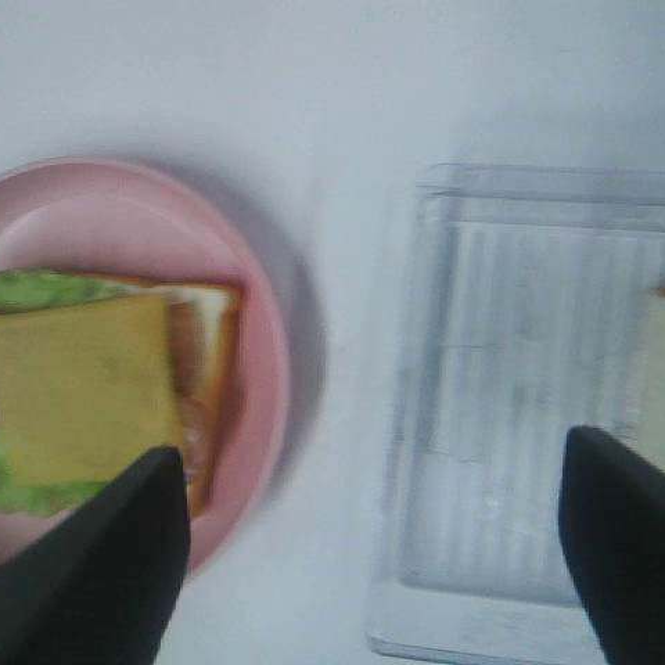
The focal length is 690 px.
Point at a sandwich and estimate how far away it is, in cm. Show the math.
Location: (63, 374)
Endpoints: (64, 508), (86, 275)
Size in pixels = sqrt((86 - 64)^2 + (508 - 275)^2) = 234 px
True size: about 10.9 cm
Distance = focal length * true size / size in pixels = 690 * 10.9 / 234 = 32.1 cm
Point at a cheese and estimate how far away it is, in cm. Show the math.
Location: (85, 398)
Endpoints: (75, 307), (93, 480)
Size in pixels = sqrt((93 - 75)^2 + (480 - 307)^2) = 174 px
True size: about 7.9 cm
Distance = focal length * true size / size in pixels = 690 * 7.9 / 174 = 31.3 cm
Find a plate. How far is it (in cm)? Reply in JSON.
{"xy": [69, 214], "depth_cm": 34.0}
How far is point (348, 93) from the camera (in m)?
0.329
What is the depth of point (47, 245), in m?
0.344
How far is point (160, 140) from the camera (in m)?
0.342
